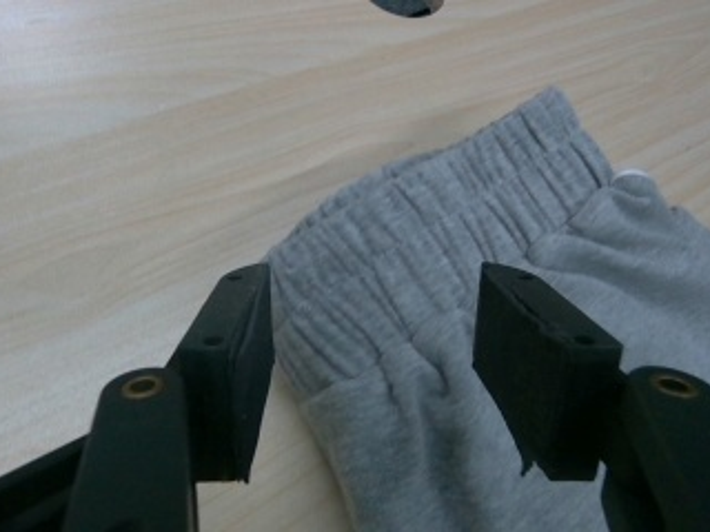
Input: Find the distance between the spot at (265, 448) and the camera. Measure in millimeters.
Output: Approx. 160 millimeters.
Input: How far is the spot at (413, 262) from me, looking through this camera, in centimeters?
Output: Approx. 18.8 centimeters.
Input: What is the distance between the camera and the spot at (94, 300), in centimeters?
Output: Approx. 16.1 centimeters.
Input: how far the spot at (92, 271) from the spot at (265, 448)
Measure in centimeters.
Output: Approx. 8.6 centimeters.
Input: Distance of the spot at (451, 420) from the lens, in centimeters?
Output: Approx. 17.0 centimeters.
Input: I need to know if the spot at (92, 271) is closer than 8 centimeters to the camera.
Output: No.
